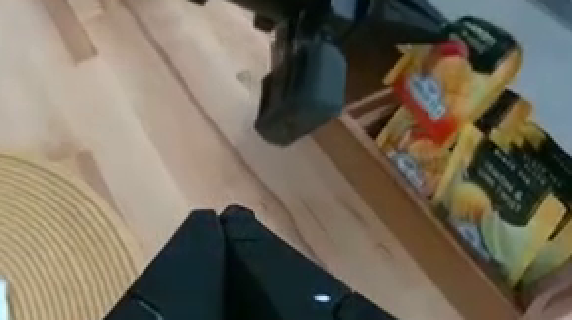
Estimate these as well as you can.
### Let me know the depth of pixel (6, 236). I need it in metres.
around 0.421 metres

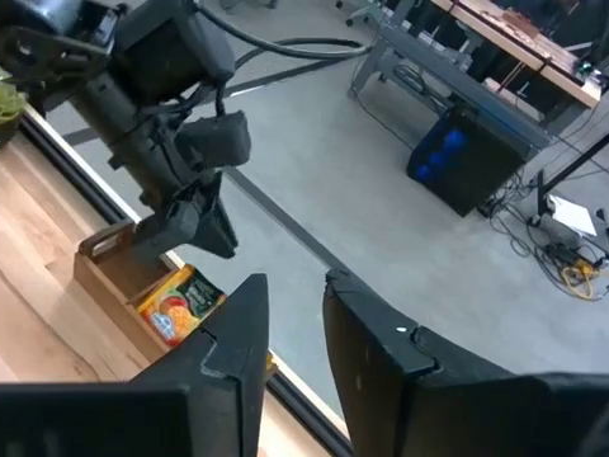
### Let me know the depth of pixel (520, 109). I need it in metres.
around 2.523 metres

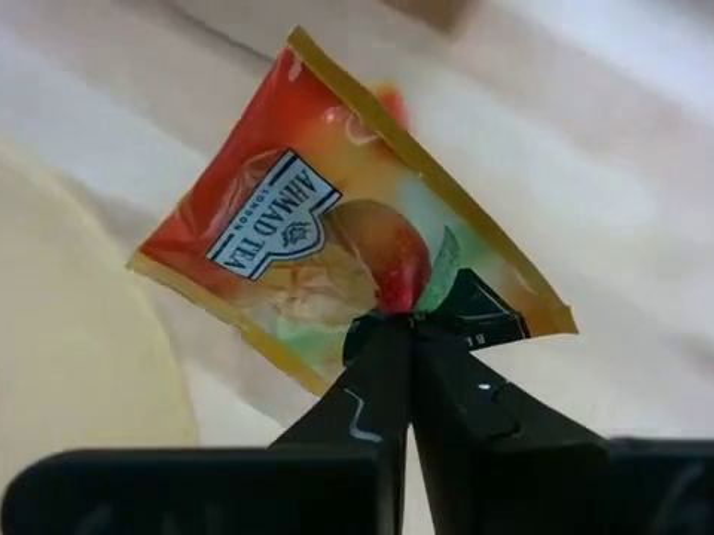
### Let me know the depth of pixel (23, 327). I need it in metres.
around 0.234 metres

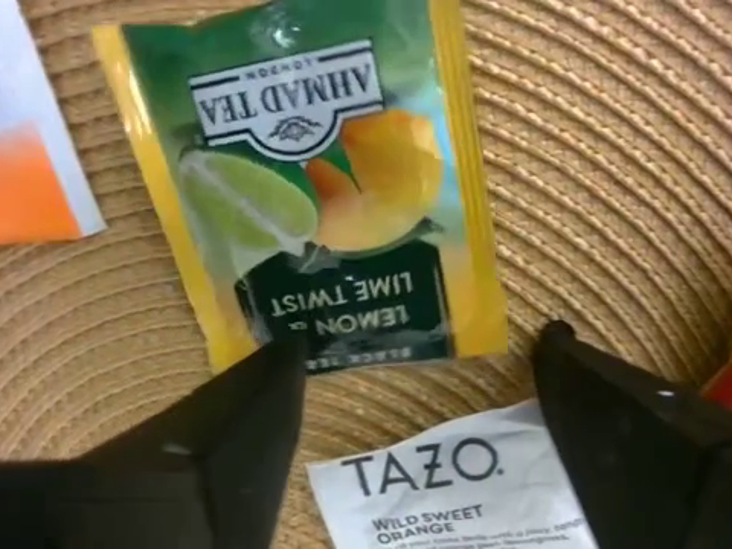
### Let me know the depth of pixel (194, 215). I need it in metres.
around 0.098 metres

